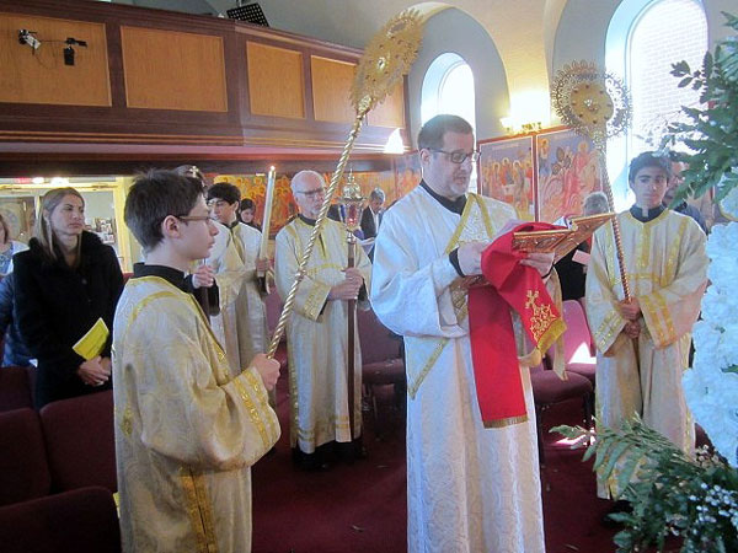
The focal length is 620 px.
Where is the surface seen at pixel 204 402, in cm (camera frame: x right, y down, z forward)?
(-44, 33, 164)

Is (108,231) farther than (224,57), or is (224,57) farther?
(108,231)

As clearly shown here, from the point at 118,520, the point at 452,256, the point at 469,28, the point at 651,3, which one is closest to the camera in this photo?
the point at 118,520

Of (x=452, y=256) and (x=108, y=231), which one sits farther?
(x=108, y=231)

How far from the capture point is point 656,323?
303 cm

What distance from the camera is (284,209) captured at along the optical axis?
36.9 feet

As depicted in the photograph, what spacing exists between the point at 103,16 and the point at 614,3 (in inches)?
238

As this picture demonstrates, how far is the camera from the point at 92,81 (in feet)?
23.9

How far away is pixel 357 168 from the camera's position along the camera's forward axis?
36.9 feet

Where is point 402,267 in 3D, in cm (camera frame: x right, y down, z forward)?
(14, -4, 250)

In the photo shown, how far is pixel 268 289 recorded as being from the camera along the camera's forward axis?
4848 millimetres

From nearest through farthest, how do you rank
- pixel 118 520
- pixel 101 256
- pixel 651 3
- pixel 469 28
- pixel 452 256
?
pixel 118 520 → pixel 452 256 → pixel 101 256 → pixel 651 3 → pixel 469 28

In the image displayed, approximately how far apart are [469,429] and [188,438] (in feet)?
4.05

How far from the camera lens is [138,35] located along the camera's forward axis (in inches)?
294

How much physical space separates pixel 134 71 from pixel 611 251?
636cm

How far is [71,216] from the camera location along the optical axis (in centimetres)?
308

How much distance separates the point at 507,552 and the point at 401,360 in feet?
8.72

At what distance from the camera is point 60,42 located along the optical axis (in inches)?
274

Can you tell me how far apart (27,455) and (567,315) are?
3.65m

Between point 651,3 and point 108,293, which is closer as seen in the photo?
point 108,293

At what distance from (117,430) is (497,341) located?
1360 mm

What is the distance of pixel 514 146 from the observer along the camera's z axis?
8.80 metres

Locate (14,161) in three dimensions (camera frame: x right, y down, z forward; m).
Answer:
(-4.41, -1.43, 7.70)
